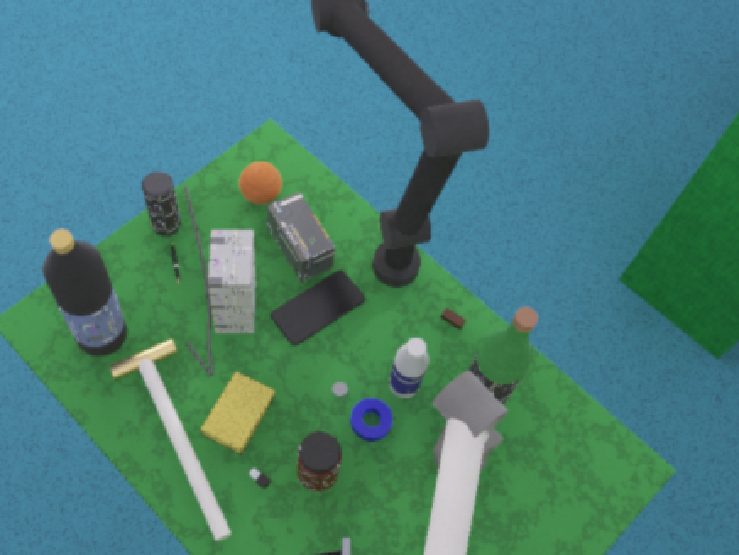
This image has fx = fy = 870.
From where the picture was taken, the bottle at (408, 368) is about 136cm away.
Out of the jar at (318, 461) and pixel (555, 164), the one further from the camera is pixel (555, 164).
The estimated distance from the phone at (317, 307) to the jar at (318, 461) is 32cm.
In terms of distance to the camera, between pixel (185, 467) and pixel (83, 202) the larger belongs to pixel (83, 202).
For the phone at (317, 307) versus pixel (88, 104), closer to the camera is the phone at (317, 307).
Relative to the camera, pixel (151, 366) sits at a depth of 141cm.
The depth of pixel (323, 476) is 128cm.
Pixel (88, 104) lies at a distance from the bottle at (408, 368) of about 188cm.
